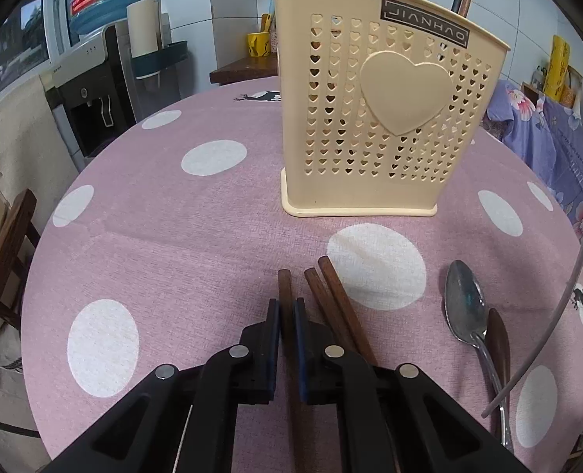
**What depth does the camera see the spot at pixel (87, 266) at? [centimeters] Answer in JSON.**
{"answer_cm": 14.3}

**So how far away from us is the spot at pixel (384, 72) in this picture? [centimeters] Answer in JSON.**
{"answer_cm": 9.2}

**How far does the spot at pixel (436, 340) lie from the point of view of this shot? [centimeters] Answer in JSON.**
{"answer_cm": 11.4}

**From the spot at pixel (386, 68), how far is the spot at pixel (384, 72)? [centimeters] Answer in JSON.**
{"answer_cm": 0.3}

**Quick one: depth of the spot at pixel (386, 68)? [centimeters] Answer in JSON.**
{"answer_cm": 8.9}

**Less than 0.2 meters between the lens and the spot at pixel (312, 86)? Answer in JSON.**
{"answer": true}

